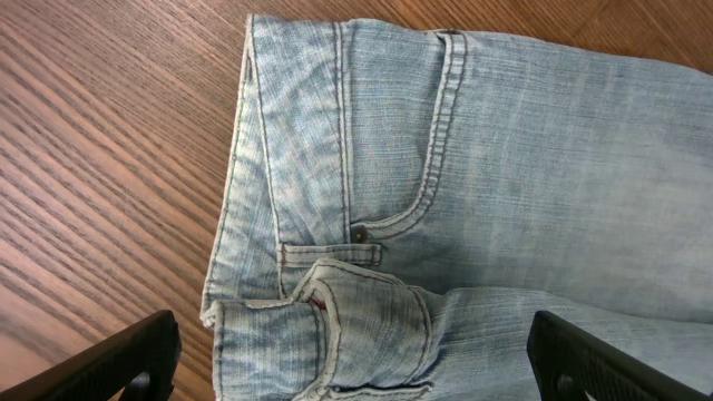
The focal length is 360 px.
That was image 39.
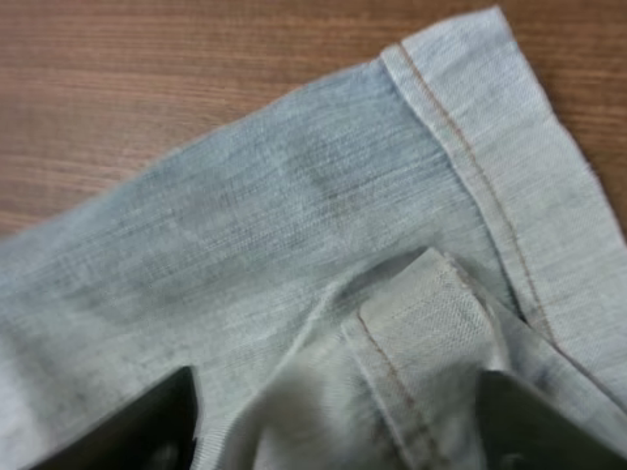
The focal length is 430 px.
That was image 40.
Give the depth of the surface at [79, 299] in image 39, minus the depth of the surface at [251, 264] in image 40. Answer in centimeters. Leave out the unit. 3.4
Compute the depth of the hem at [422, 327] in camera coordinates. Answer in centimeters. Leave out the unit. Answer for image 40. 12.0
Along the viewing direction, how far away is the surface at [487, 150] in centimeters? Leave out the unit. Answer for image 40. 12.6
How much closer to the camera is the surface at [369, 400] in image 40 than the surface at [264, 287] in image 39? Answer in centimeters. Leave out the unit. 6.4
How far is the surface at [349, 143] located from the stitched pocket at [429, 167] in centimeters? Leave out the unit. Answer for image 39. 4.5
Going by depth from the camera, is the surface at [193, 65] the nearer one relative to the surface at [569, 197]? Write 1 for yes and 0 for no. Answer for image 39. 1
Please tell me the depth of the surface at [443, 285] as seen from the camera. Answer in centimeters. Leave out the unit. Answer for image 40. 12.1
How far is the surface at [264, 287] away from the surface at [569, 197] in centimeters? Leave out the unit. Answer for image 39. 18.0
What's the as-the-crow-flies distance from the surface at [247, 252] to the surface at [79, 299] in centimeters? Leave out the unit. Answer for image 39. 8.7
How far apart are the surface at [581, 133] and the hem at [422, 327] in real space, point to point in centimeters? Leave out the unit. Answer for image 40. 7.8
